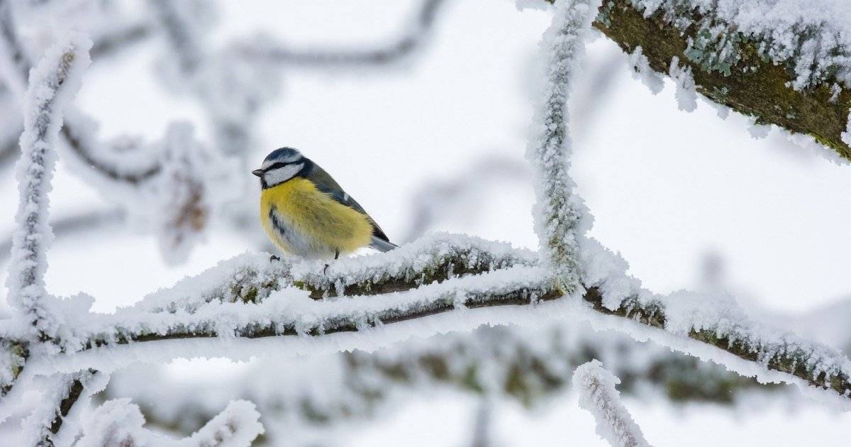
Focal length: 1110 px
Prompt: Please report the distance between the lens and the frost-covered twig at 316,314. Tell me briefly.
Response: Roughly 750 mm from the viewpoint.

Prompt: The surface at 787,0 and the surface at 487,309: which of them is farther from the lens? Answer in a sentence.
Response: The surface at 787,0 is more distant.

Prompt: The surface at 312,332 — depth? Answer in a sentence.
Response: I'd estimate 751 mm.

Prompt: What is the depth value of the surface at 654,17? Answer in a sentence.
Response: It's about 882 mm away.

Prompt: Between the frost-covered twig at 316,314 and the surface at 312,332, what's the distance? Tell me briefly.
Response: ~13 mm

Prompt: Distance of the surface at 654,17 relative to the surface at 787,0? Answer in a sentence.
Response: My estimate is 100 mm.

